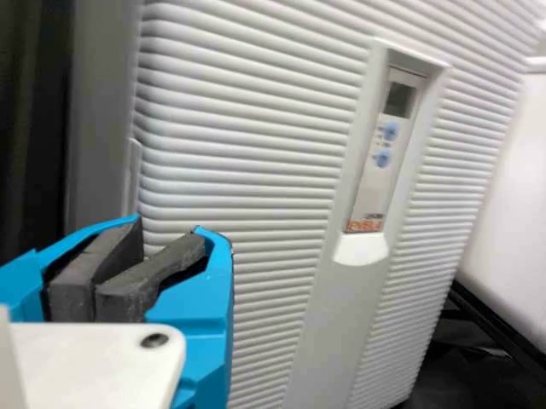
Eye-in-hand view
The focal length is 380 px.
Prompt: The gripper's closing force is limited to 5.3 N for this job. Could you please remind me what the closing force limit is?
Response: 5.3 N

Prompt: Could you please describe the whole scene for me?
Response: A large, pale appliance or cabinet with a ridged front fills most of the view, tilted at an angle. It has a narrow control panel with a small dark display and two blue buttons. Blue and dark grey gripper parts show at the lower left, with dark areas at the far left and lower right.

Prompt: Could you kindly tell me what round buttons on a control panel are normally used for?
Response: Operating or adjusting a machine's settings.

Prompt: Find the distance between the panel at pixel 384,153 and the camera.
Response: It's roughly 267 mm from the lens.

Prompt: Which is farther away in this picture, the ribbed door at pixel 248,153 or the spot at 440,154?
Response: Probably the spot at 440,154.

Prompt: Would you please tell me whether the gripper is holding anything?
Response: The gripper does not appear to be holding anything.

